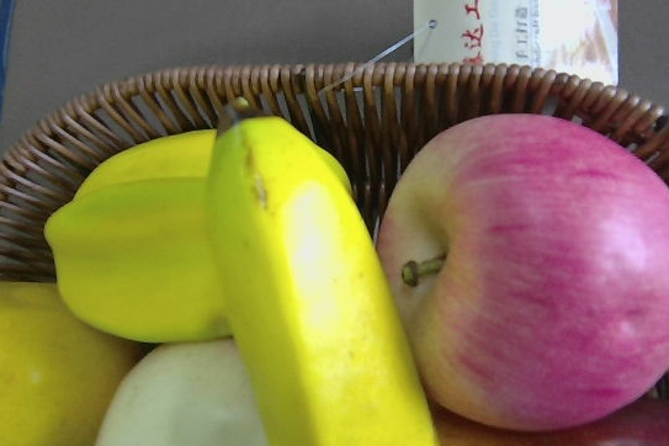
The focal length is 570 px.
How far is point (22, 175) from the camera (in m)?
0.21
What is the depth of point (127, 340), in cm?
18.9
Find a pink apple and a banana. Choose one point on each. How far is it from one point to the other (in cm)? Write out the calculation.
Pink apple: at (557, 308), depth ≈ 12.1 cm
Banana: at (313, 318), depth ≈ 12.6 cm
Difference across the image ≈ 5.2 cm
Depth difference = 12.6 - 12.1 = 0.5 cm
Distance = sqrt(difference across the image^2 + depth difference^2) = sqrt(5.2^2 + 0.5^2) = 5.2 cm
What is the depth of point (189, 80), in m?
0.19
